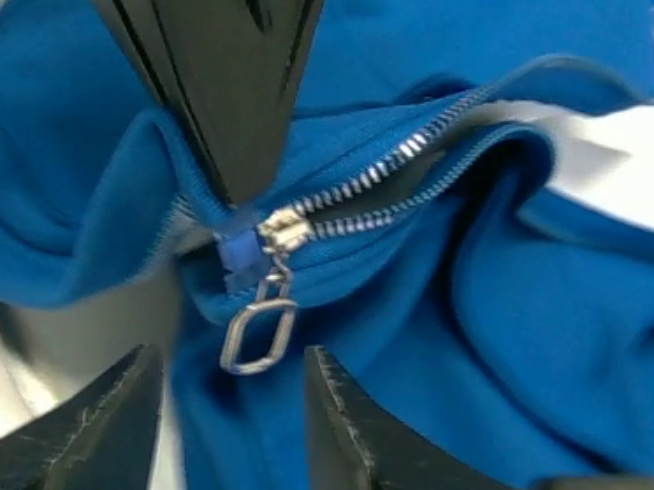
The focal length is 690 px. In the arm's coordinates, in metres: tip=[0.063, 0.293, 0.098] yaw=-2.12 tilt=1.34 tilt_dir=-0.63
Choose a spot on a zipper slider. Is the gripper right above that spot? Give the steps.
Zipper slider: pixel (285, 229)
Where the gripper would land: (146, 447)
Offset right in the image ≈ 0.013 m
Offset up in the image ≈ 0.038 m
Image right, in the arm's axes = (cos(yaw), sin(yaw)) = (cos(-2.12), sin(-2.12)) = (-0.522, -0.853)
Image up, in the arm's axes = (-sin(yaw), cos(yaw)) = (0.853, -0.522)
Move = offset right · image right + offset up · image up = 0.013 · (-0.522, -0.853) + 0.038 · (0.853, -0.522) = (0.026, -0.031) m
Goal = tip + move = (0.063, 0.293) + (0.026, -0.031) = (0.089, 0.262) m
Distance to move = √(0.026² + (-0.031)²) = 0.040 m
Lined up (within 0.02 m)? 0.040 ≥ 0.02, so no
